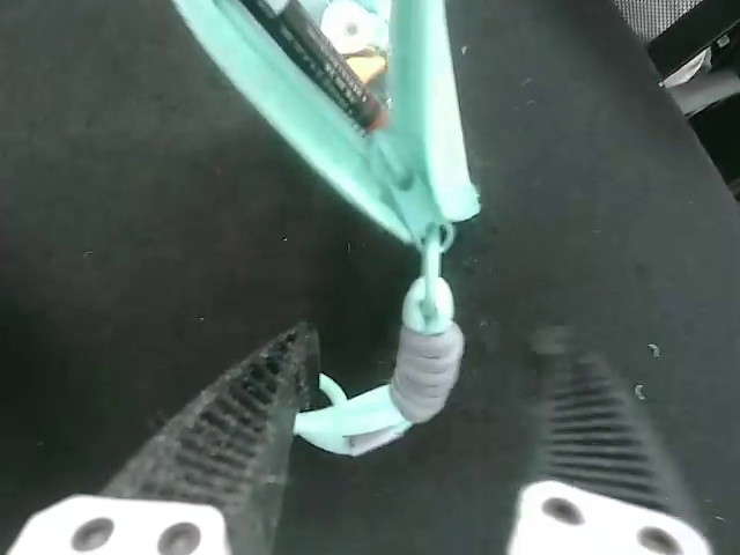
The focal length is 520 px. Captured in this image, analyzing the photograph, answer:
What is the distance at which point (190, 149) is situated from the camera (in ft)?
0.78

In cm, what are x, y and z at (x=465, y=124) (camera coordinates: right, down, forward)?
(6.1, -8.6, 31.2)

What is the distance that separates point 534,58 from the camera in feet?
1.17

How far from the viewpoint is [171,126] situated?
239 millimetres

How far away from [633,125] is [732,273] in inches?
4.86

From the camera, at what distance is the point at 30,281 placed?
19.6 centimetres

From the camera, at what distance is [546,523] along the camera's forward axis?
0.07 metres

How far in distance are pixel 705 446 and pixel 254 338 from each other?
0.871 feet

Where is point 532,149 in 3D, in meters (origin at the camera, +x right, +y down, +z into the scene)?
(0.105, -0.074, 0.327)

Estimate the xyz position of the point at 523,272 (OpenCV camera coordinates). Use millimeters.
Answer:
(89, 2, 292)

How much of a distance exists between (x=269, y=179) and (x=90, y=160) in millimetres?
75

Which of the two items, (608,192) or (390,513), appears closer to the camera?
(390,513)

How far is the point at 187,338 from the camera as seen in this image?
8.33 inches

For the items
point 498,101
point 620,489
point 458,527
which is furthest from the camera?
point 498,101

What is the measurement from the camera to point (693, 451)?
0.30 metres

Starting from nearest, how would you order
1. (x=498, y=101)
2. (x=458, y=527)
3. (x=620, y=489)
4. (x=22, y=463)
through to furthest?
(x=620, y=489)
(x=22, y=463)
(x=458, y=527)
(x=498, y=101)

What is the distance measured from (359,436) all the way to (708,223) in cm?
32.9

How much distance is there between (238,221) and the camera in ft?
0.78

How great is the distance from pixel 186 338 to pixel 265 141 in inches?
4.05

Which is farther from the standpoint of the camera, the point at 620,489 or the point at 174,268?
the point at 174,268

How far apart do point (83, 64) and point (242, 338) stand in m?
0.14

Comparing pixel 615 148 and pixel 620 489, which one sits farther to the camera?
pixel 615 148

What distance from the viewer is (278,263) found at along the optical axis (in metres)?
0.24
